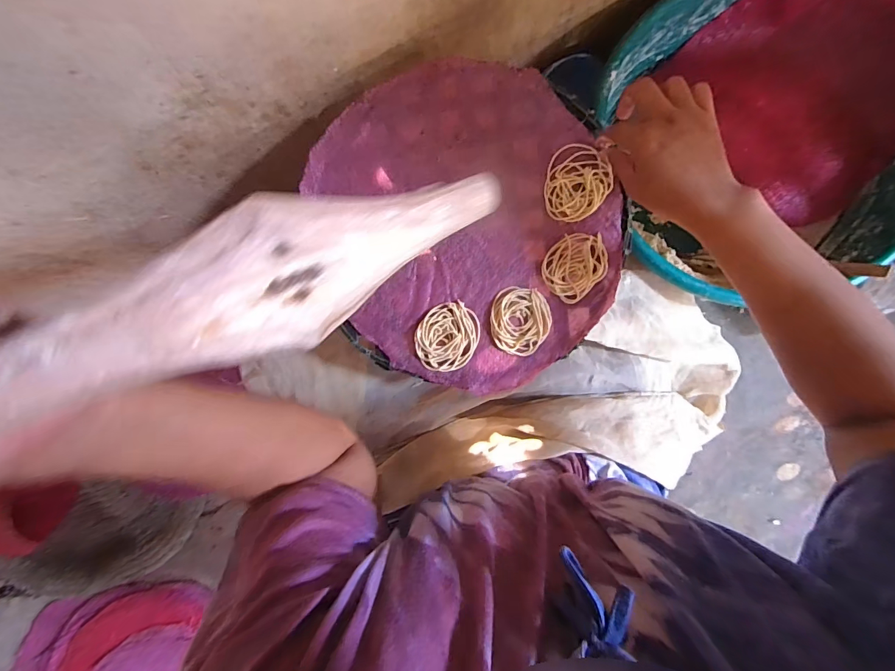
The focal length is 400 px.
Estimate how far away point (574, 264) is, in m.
0.440
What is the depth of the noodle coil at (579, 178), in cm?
44.4
